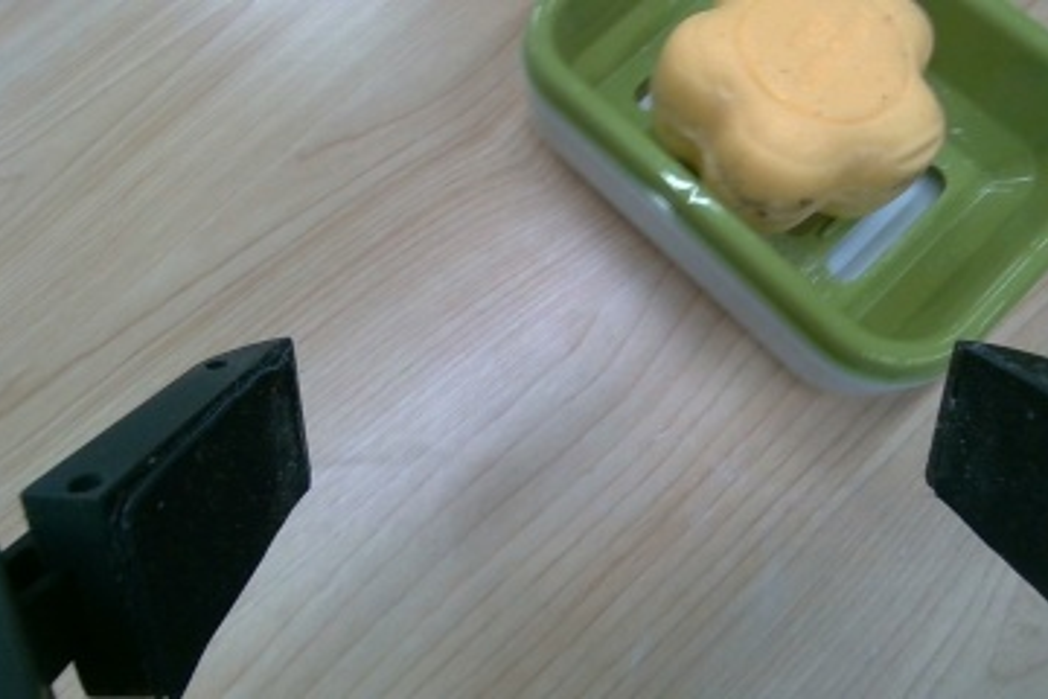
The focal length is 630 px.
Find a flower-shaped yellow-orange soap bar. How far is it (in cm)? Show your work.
Pixel: (796, 109)
Edge pixels: (653, 116), (941, 116)
Span in the image = 941 - 653 = 288 px
Real span ≈ 6.1 cm
Distance = focal length · real span / span in the image = 630 · 6.1 / 288 = 13.3 cm
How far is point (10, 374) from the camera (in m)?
0.178
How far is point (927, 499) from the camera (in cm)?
15.6
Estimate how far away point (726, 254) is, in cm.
13.7
